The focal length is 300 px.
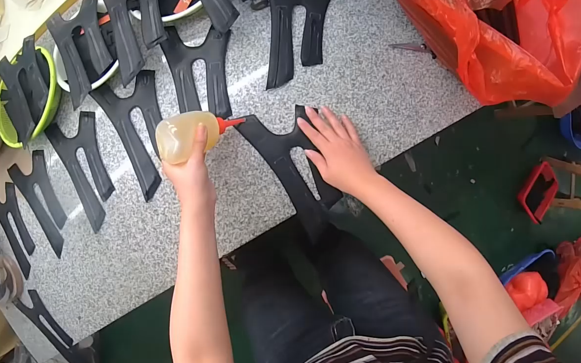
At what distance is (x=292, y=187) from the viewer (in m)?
0.55

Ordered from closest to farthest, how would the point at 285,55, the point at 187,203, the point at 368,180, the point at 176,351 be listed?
the point at 176,351 < the point at 187,203 < the point at 368,180 < the point at 285,55

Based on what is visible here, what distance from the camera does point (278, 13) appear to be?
1.662 ft

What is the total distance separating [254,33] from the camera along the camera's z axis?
522 mm

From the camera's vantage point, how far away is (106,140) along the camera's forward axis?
524 millimetres

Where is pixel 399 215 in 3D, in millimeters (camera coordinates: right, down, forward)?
(157, 47, 412)

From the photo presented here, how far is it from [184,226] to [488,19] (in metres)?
0.70

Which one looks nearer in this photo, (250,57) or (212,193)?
(212,193)

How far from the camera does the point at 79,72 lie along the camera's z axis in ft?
1.47

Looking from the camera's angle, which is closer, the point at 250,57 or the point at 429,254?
the point at 429,254

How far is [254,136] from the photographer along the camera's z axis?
54.3 centimetres

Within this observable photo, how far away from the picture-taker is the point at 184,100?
524 millimetres

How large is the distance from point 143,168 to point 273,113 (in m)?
0.27

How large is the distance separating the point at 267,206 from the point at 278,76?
0.787 feet

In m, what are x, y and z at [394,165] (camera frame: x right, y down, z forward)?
(0.474, -0.078, 1.326)

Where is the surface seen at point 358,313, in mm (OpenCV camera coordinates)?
(130, 253, 530)

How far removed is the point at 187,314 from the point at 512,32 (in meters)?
0.88

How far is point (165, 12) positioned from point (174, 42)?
68 mm

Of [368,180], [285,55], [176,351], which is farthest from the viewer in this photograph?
[285,55]

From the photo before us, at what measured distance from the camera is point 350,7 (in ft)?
1.72

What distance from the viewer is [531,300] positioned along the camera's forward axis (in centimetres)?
112.3

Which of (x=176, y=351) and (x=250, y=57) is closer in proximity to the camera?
(x=176, y=351)

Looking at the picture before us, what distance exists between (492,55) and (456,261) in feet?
1.15
